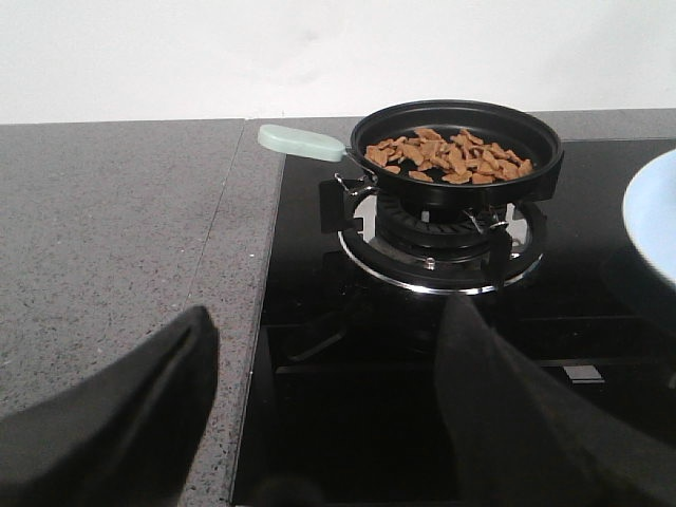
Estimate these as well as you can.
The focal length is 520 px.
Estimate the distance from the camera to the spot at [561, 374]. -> It's 332 mm away.
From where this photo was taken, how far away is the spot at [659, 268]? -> About 380 mm.
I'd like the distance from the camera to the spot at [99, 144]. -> It's about 633 mm away.
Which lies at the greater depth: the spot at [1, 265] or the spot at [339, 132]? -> I'd go with the spot at [339, 132].
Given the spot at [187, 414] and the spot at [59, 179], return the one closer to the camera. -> The spot at [187, 414], by the look of it.
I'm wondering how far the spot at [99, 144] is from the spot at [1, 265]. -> ~233 mm
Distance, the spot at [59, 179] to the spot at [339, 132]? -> Looks like 321 mm.
